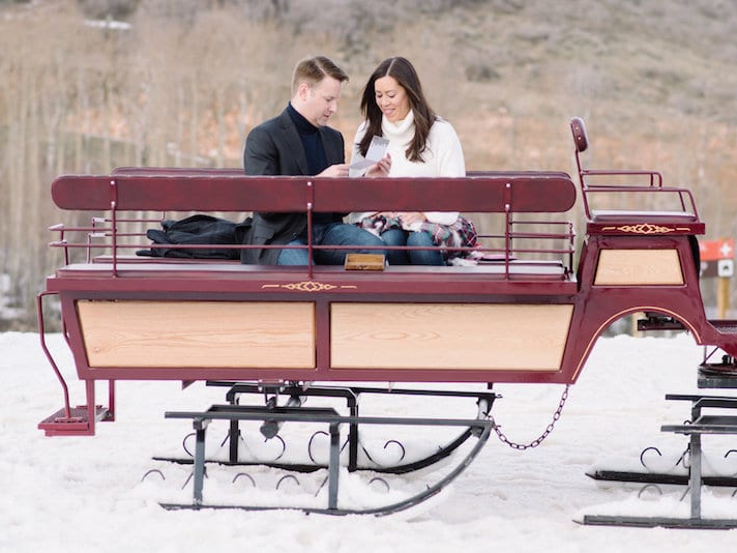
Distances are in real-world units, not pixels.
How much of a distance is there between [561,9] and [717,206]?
5004 millimetres

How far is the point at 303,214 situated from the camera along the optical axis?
931cm

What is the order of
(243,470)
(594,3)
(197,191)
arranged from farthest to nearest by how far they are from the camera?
1. (594,3)
2. (243,470)
3. (197,191)

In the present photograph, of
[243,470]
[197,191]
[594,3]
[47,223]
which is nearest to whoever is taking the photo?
[197,191]

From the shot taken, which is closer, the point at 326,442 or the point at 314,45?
the point at 326,442

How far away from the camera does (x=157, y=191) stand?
8.59m

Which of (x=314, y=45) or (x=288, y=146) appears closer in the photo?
(x=288, y=146)

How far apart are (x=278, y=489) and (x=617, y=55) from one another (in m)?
22.1

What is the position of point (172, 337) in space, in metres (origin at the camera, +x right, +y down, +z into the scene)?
(-0.77, 0.24, 8.76)

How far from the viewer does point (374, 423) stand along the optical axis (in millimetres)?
8734

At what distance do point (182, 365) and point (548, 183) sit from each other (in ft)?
5.31

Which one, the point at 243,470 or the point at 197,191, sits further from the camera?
the point at 243,470

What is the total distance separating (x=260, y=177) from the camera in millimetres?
8542

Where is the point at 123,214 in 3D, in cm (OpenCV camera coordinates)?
(-292, -74, 2658)

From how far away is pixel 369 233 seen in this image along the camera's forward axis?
9383 mm

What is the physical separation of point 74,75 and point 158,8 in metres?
2.09

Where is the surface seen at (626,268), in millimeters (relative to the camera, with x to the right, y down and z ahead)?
(1005, -30, 8650)

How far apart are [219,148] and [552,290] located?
19120 millimetres

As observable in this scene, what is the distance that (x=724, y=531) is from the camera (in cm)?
861

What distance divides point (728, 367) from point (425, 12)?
22.8 meters

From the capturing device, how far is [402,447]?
10366 mm

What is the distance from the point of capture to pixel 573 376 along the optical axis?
28.4ft

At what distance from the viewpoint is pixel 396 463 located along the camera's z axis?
10.4m
